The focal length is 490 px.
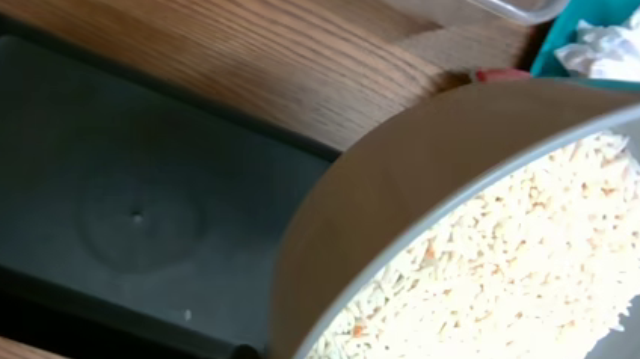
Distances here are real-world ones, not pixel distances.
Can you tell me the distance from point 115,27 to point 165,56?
0.04m

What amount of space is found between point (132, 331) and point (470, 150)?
0.32m

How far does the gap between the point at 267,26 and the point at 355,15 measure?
0.06 m

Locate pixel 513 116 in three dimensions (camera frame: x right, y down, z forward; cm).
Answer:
(2.9, -0.9, 7.8)

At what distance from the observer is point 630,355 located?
137 millimetres

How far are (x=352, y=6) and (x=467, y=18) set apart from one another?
0.08 metres

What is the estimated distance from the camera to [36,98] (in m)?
0.30

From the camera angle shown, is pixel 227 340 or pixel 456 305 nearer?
pixel 456 305

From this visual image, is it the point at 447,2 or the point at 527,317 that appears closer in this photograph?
the point at 527,317

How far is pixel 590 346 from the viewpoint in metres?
0.14

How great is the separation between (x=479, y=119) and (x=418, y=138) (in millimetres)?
10

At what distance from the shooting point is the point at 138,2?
12.10 inches

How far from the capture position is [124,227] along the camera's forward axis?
0.32 metres

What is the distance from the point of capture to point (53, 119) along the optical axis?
1.003 ft

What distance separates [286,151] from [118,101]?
0.12m

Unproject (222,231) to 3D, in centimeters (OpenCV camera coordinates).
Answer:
(-6.9, 3.6, 33.7)

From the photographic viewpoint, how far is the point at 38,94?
302 mm

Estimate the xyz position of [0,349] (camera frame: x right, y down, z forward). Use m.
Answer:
(-0.227, 0.121, 0.321)

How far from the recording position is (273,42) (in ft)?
1.08

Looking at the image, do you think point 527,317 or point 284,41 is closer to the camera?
point 527,317

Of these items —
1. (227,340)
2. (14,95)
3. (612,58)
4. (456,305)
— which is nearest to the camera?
(456,305)

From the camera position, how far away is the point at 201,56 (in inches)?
12.61

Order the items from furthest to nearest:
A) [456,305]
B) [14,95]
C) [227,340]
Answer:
1. [227,340]
2. [14,95]
3. [456,305]
